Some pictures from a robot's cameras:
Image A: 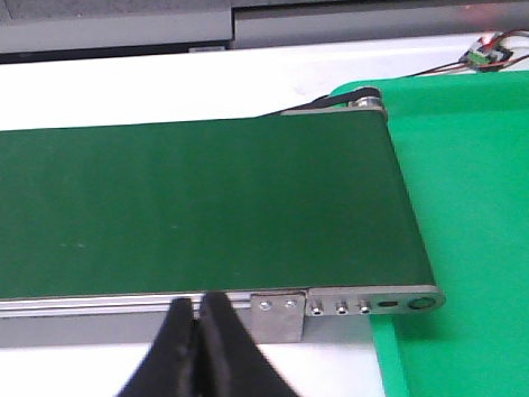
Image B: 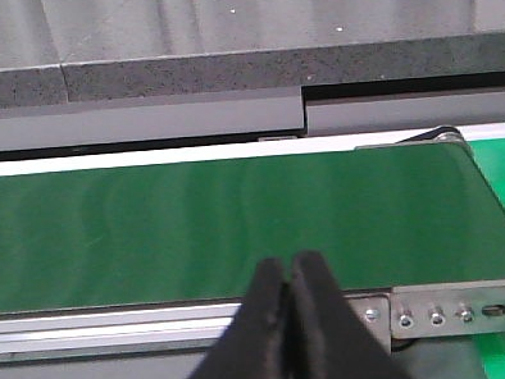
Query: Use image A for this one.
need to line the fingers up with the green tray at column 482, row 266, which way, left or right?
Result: right
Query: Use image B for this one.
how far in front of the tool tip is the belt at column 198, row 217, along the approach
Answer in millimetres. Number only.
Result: 232
